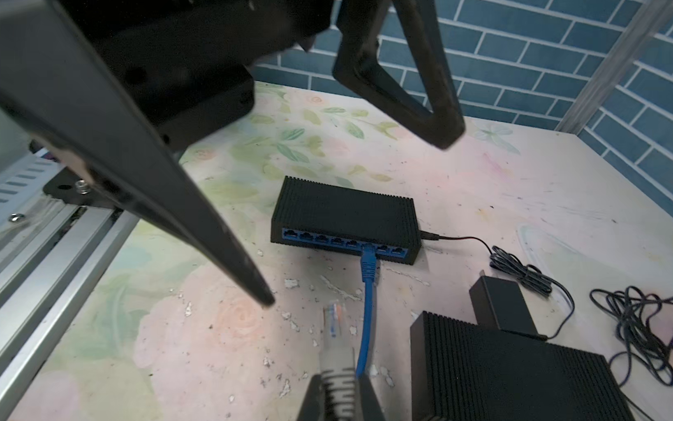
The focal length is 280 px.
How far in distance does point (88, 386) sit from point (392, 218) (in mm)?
254

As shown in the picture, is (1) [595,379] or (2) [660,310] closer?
(1) [595,379]

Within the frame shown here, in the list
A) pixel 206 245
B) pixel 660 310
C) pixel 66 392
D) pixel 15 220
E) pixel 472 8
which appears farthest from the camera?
pixel 472 8

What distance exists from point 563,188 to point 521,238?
0.584 ft

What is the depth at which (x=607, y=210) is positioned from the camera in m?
0.410

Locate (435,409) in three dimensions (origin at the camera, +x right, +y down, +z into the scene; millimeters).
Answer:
(60, 112, 159)

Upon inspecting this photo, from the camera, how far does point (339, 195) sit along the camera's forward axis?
0.289 metres

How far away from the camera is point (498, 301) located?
0.227m

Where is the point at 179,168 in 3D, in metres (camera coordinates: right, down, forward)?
(-0.037, -0.009, 0.066)

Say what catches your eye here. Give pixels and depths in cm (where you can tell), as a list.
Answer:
- metal rail (20, 279): 20.8 cm
- blue cable (368, 270)
- black switch (345, 217): 26.7 cm
- power adapter (501, 307): 22.3 cm

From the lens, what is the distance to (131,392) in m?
0.164

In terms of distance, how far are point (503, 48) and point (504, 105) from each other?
4.55 inches

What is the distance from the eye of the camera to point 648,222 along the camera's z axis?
404 millimetres

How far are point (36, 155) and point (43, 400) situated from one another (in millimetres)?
259

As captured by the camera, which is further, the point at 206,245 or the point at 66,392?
the point at 66,392

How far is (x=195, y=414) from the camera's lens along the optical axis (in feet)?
0.528

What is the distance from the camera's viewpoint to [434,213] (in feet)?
1.105

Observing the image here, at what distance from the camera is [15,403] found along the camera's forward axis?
0.507 ft
